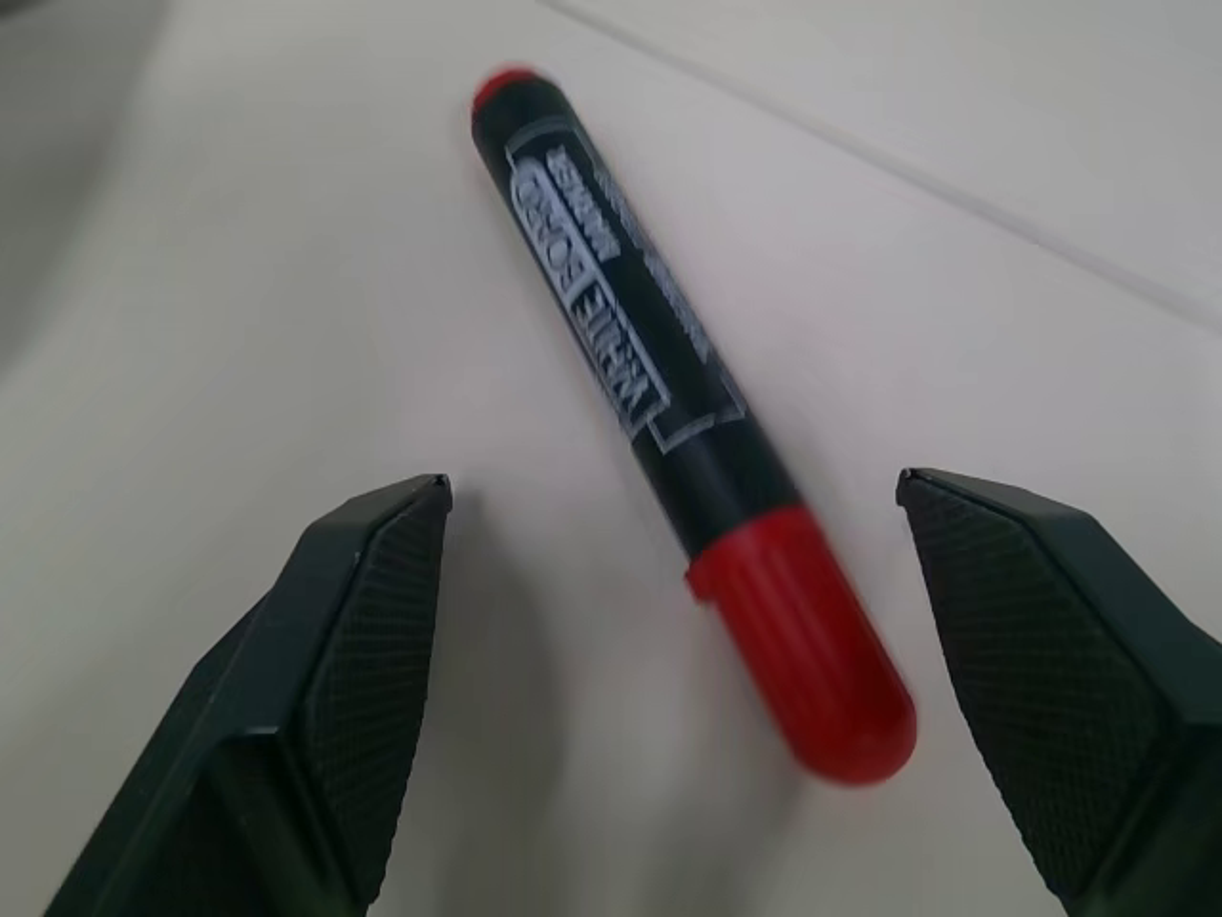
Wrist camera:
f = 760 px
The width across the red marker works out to 0.7 in.
